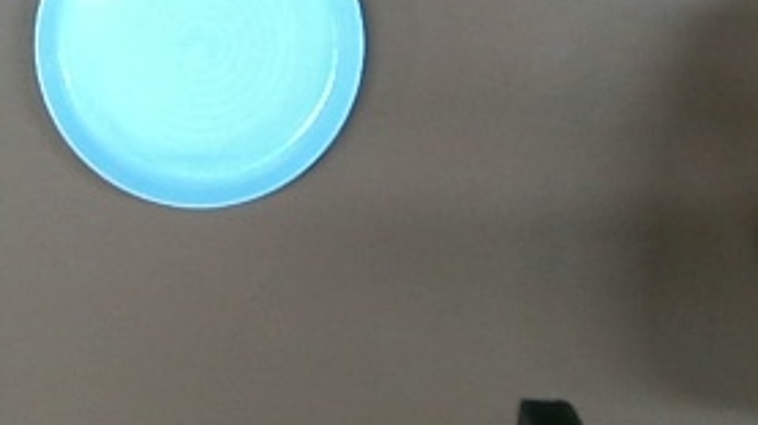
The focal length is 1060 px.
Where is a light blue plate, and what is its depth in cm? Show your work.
Position in the image: (197, 14)
Edges: (36, 44), (364, 44)
Size in pixels = 364 − 36 = 328 px
True size ≈ 18.5 cm
Depth = focal length × true size / size in pixels = 1060 × 18.5 / 328 = 59.8 cm
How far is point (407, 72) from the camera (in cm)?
62.3
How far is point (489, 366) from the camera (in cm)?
63.6
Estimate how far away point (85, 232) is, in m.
0.621
